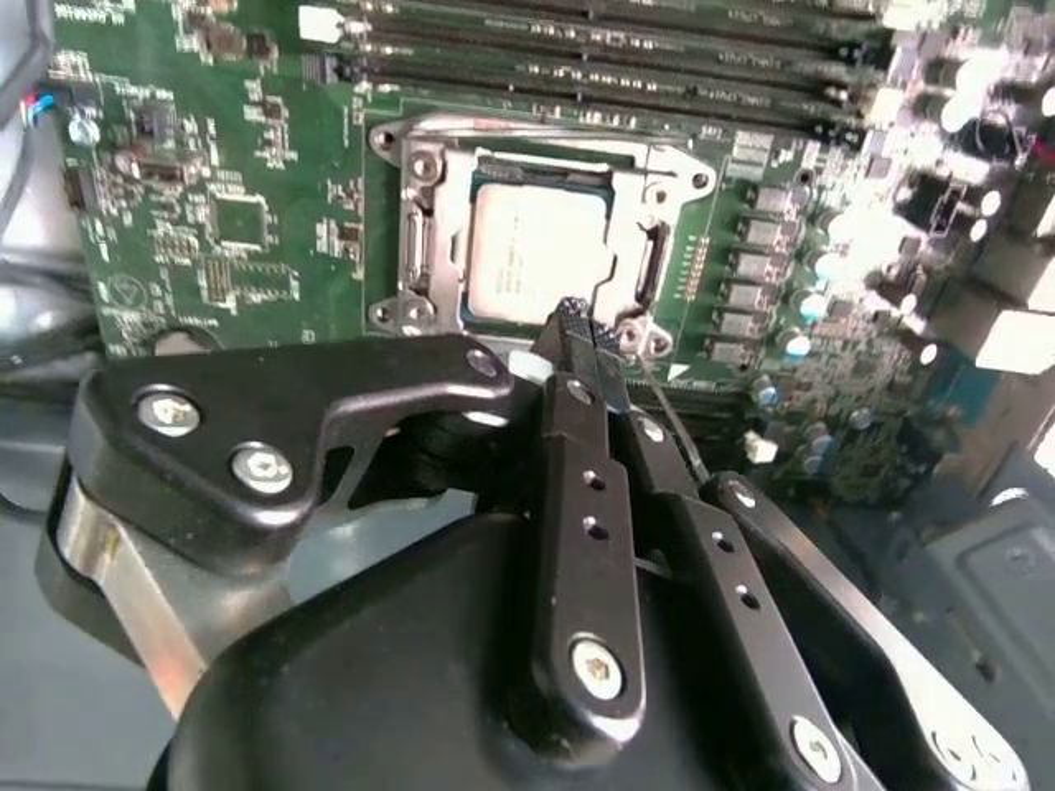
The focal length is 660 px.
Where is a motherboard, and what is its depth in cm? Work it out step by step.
Location: (775, 188)
Edges: (84, 252), (1042, 252)
Size in the image = 1042 - 84 = 958 px
Actual size ≈ 29.2 cm
Depth = focal length × actual size / size in the image = 660 × 29.2 / 958 = 20.1 cm
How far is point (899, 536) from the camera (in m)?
0.224
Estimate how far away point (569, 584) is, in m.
0.070
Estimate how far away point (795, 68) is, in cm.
17.9
